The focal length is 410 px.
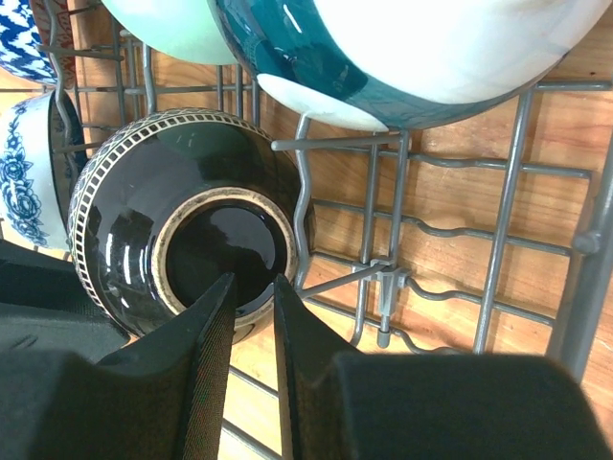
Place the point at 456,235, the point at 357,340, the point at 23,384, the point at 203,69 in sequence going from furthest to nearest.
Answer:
the point at 203,69 > the point at 357,340 > the point at 456,235 > the point at 23,384

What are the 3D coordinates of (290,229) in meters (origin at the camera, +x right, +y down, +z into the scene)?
(-0.007, 0.000, 0.165)

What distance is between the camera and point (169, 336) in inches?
3.34

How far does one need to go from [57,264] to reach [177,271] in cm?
8.2

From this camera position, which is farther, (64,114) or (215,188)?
(64,114)

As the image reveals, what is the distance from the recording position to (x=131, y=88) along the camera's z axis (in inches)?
11.22

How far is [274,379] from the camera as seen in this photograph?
27.8 cm

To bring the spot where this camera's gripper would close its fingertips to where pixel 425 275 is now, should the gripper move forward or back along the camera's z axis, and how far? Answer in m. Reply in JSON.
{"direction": "forward", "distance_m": 0.050}

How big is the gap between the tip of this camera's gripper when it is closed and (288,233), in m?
0.027

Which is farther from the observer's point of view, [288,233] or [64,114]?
[64,114]

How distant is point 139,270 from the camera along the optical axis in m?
0.149

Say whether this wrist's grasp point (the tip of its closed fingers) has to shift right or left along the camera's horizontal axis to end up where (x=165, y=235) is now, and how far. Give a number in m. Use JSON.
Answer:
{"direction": "left", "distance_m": 0.032}

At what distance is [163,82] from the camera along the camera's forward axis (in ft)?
0.890

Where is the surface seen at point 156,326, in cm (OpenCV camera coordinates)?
(-5.9, 3.8, 15.7)

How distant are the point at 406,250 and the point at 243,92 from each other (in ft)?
0.415

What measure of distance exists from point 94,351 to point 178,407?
0.130 metres

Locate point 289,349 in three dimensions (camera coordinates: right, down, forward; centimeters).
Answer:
(-0.3, 2.3, 8.1)

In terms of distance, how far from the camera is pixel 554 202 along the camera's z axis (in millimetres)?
162

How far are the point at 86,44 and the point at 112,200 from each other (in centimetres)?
22.4

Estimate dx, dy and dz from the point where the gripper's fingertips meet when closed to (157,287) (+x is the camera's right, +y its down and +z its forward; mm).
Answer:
(-36, 3, 0)

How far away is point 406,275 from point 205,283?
0.318 ft

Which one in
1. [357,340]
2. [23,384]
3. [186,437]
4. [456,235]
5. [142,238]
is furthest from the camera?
[357,340]

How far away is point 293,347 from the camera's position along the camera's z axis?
0.266ft

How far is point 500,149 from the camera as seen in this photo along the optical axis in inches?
6.62

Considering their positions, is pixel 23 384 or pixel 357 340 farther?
pixel 357 340

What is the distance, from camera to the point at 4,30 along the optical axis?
0.212m

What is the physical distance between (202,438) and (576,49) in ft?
0.550
